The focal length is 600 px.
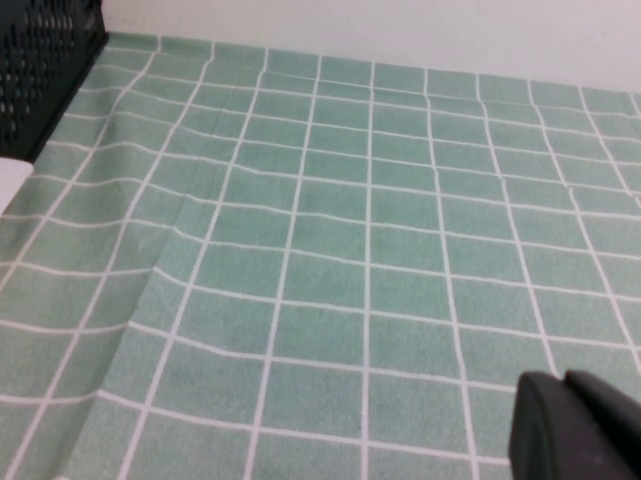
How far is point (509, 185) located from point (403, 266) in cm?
13.1

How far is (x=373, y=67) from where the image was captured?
0.556 meters

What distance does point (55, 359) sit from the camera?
0.283m

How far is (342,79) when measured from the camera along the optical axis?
1.744 ft

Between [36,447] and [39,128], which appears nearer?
[36,447]

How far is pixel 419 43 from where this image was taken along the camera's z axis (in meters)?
0.547

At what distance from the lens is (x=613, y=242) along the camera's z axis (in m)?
0.404

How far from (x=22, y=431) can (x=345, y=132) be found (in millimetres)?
309

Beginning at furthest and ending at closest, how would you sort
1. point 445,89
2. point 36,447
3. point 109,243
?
1. point 445,89
2. point 109,243
3. point 36,447

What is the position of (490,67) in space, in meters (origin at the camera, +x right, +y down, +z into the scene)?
(0.163, -0.166, 0.560)

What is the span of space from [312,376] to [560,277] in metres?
0.175

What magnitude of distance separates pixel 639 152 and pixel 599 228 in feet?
0.414

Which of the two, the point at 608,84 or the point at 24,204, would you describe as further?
the point at 608,84

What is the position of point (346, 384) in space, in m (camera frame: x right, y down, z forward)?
(0.016, 0.067, 0.294)

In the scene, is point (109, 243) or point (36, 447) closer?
point (36, 447)

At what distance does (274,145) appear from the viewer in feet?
1.457

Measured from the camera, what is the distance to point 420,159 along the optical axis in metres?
0.454

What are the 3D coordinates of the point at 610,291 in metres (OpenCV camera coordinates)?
(0.179, 0.027, 0.368)

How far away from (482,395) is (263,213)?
0.171 meters

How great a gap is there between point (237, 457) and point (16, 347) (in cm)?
11.7

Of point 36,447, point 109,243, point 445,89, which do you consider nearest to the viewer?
point 36,447

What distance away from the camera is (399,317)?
332mm

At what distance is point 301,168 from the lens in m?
0.426
